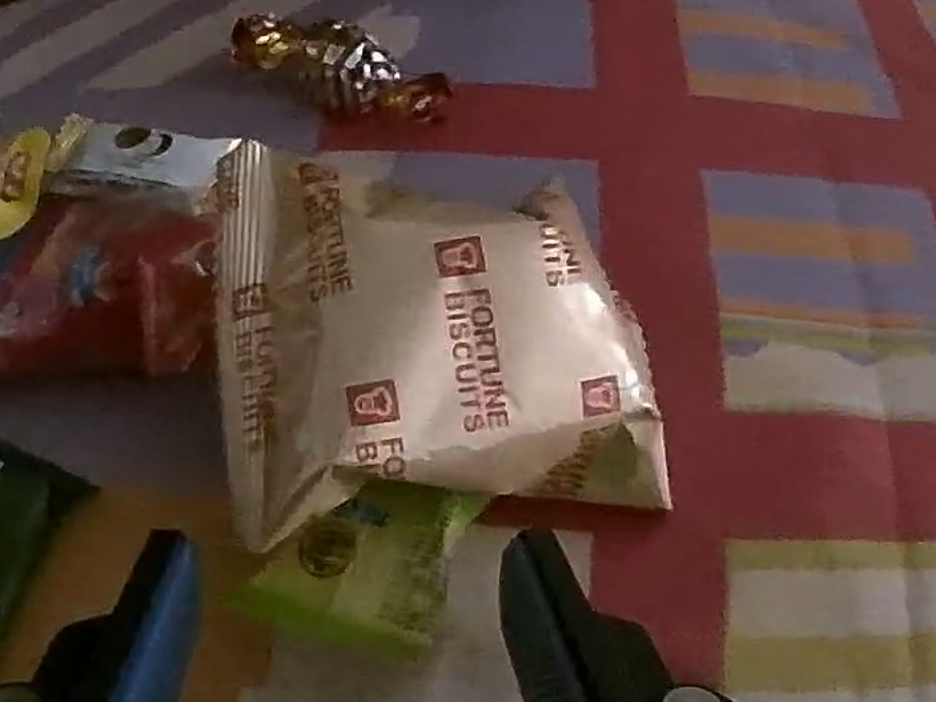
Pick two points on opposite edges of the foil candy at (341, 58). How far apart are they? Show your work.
Actual size ≈ 2.2 cm
Edges: (316, 104), (360, 26)
Size in the image = √((360 - 316)² + (104 - 26)²) = 90 px
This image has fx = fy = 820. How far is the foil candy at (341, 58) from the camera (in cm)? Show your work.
Depth = focal length · actual size / size in the image = 820 · 2.2 / 90 = 20.0 cm
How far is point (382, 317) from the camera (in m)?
0.12
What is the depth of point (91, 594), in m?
0.14
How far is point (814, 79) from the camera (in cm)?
18.8
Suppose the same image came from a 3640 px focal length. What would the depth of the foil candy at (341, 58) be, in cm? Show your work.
Depth = focal length · actual size / size in the image = 3640 · 2.2 / 90 = 89.0 cm
